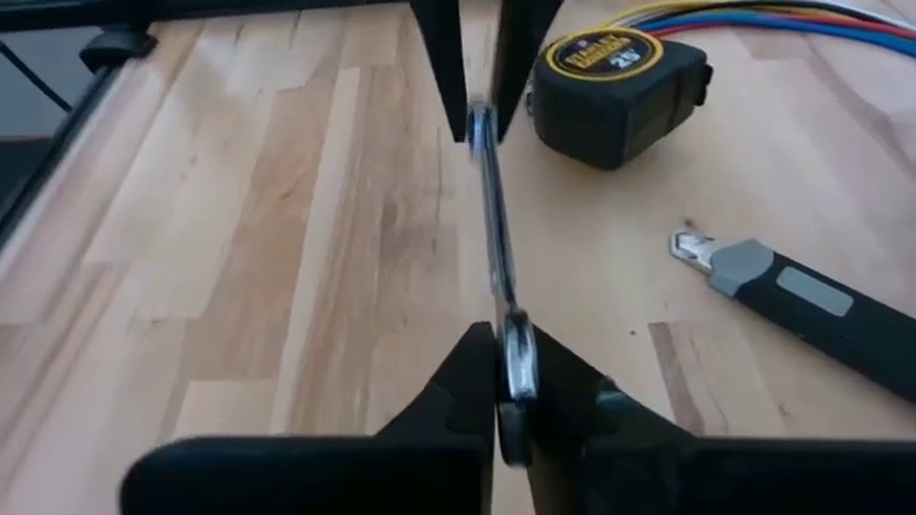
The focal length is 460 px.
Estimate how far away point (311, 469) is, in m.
0.04
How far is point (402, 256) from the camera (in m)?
0.26
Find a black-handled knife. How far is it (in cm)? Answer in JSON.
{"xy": [860, 331], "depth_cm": 19.4}
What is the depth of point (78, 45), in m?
0.41
